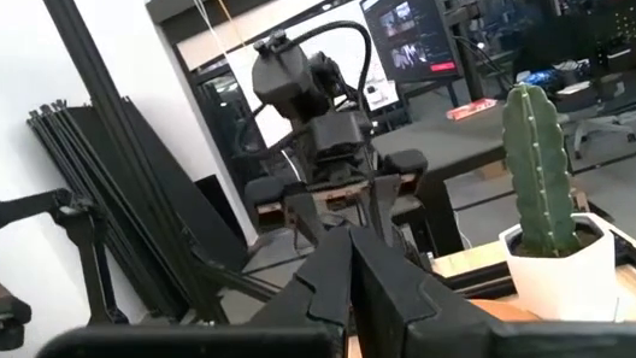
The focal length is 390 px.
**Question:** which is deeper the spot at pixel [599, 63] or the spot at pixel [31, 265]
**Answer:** spot at pixel [31, 265]

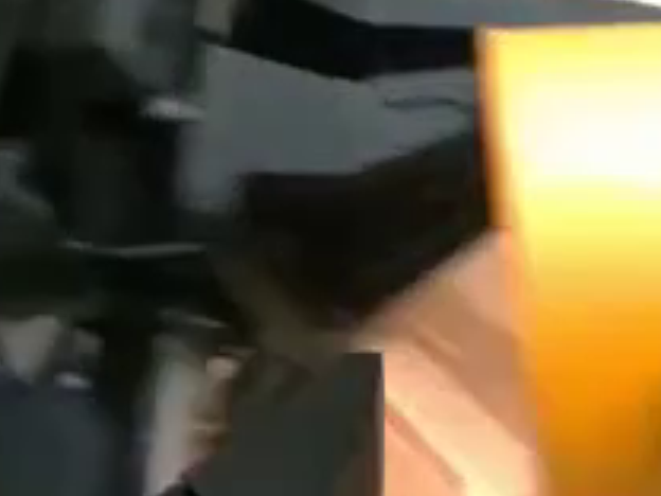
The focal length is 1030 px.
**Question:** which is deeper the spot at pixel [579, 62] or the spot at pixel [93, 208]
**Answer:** spot at pixel [93, 208]

